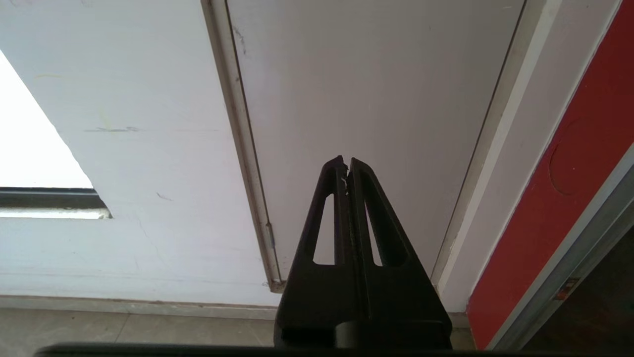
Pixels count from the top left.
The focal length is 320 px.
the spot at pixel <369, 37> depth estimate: 0.573 meters
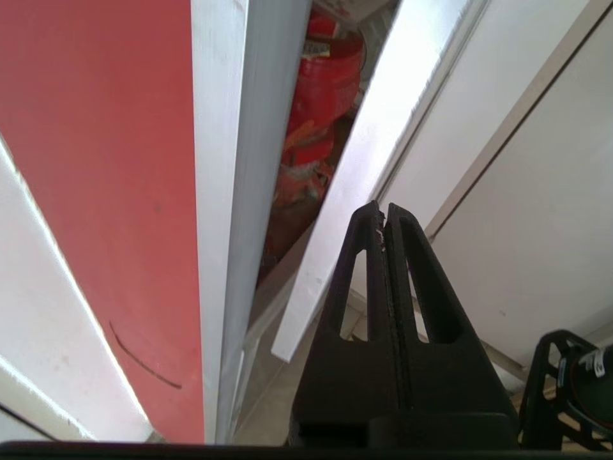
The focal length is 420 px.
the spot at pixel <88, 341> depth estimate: 0.505 meters
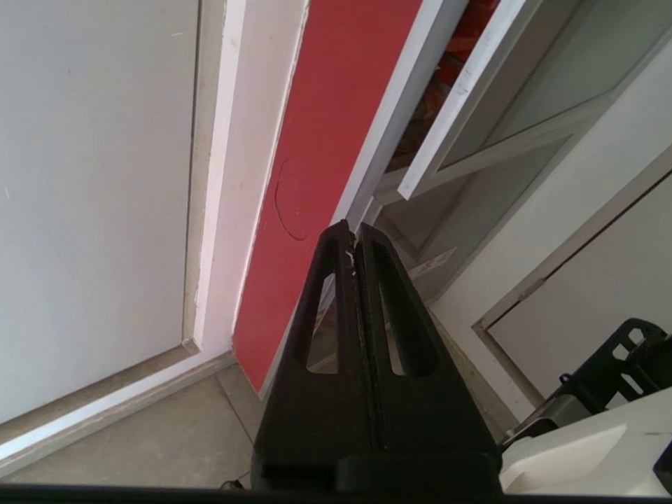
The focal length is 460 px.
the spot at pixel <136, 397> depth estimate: 1.108 meters
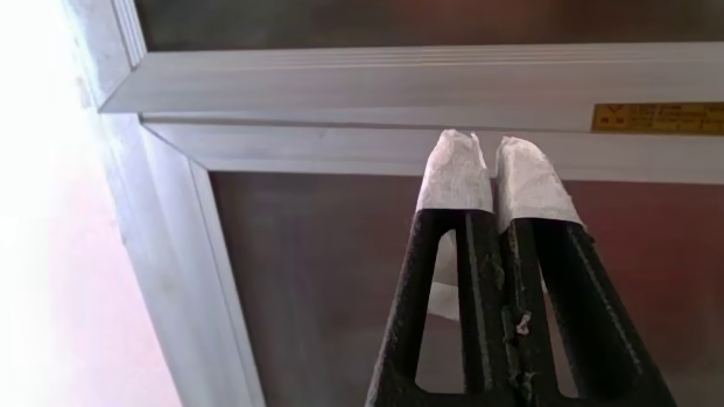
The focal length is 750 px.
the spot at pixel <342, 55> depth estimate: 0.391 meters
